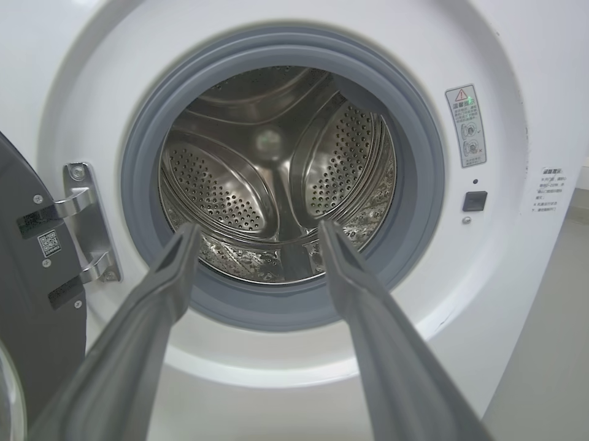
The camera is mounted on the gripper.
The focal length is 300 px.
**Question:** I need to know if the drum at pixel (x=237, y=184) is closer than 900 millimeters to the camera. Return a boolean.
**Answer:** True

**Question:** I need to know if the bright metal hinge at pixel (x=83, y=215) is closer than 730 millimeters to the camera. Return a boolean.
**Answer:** True

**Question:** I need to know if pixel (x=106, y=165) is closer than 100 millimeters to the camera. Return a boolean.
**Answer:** False

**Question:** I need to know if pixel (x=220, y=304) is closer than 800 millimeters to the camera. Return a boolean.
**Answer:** True

